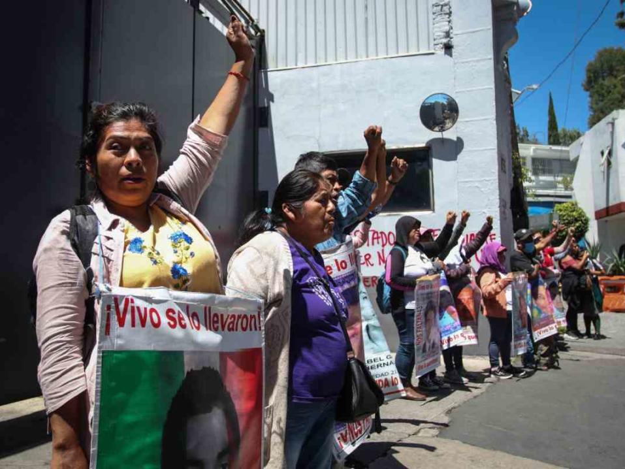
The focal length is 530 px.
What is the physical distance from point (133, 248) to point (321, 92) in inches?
315

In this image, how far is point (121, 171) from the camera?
5.57ft

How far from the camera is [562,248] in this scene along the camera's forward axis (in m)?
10.4

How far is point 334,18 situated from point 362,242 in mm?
5900

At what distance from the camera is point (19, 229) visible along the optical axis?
4486mm

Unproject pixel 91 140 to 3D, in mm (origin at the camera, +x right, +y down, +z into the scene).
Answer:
(-729, -309, 1759)

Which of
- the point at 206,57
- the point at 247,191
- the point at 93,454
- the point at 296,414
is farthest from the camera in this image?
the point at 247,191

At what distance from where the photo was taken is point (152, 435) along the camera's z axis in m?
1.45

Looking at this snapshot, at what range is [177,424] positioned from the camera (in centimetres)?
150

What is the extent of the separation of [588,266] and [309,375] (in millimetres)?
11597

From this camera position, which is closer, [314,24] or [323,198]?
[323,198]

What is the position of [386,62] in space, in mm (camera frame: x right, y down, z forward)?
(1224, -2853, 8851)

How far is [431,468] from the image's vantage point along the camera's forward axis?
12.3 ft

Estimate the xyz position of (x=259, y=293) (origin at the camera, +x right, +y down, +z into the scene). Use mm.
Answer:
(-203, 227, 2051)

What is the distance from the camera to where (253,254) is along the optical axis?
214cm

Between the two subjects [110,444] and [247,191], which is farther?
[247,191]

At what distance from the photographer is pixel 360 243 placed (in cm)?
472

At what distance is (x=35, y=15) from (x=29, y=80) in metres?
0.60

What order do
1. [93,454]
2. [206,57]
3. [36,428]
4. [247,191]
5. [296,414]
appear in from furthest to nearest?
[247,191] → [206,57] → [36,428] → [296,414] → [93,454]

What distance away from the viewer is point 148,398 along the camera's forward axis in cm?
145

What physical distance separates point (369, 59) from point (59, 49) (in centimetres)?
537

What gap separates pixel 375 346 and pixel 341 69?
661cm

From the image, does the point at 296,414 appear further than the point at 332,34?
No
